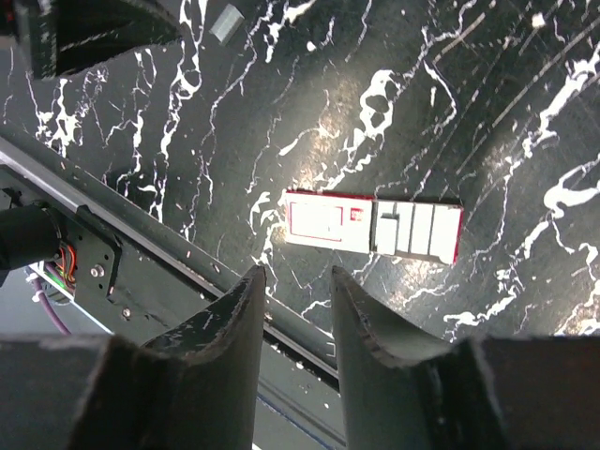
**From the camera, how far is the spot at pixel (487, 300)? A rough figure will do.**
Somewhere near 25 cm.

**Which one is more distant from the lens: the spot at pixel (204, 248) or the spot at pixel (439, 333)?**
the spot at pixel (204, 248)

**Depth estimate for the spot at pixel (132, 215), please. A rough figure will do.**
Its depth is about 37 cm.

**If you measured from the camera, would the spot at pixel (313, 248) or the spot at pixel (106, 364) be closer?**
The spot at pixel (106, 364) is the nearer one.

